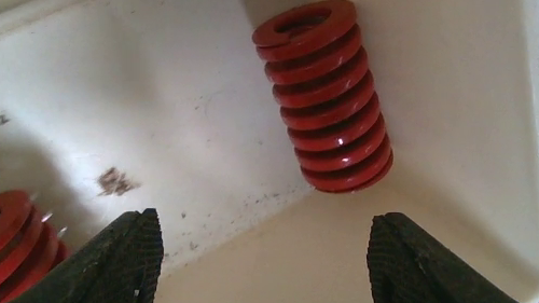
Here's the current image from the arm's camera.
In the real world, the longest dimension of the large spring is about 5.7 cm.
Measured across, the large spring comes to 2.7 cm.
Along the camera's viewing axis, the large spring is 11.2 cm out.
